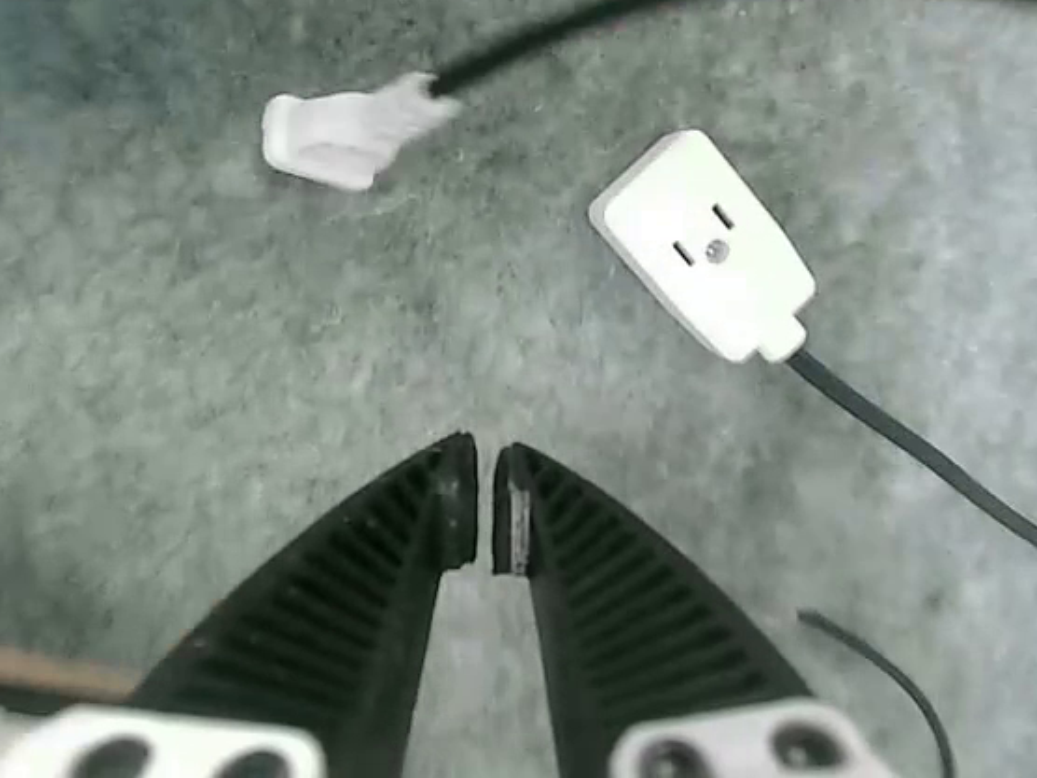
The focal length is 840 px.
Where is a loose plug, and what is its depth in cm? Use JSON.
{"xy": [331, 142], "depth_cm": 18.3}
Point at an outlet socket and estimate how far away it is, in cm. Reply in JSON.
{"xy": [705, 247], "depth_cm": 19.1}
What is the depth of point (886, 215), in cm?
21.9
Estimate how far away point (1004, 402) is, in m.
0.238
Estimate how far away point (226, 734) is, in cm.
7.0
